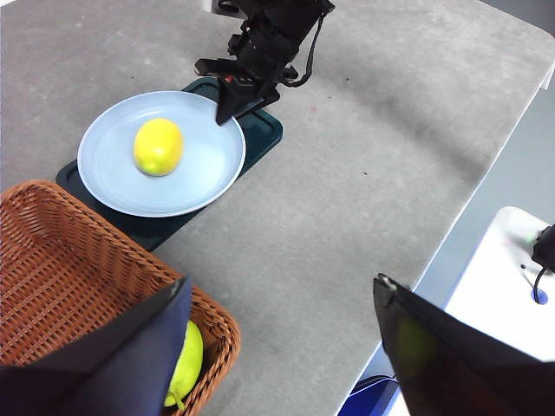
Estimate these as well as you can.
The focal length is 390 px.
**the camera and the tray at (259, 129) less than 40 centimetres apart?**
no

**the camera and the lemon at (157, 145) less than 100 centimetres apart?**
yes

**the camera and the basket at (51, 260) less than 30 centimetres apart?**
no

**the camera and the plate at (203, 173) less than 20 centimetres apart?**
no

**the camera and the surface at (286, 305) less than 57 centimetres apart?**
yes

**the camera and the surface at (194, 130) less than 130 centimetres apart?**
yes

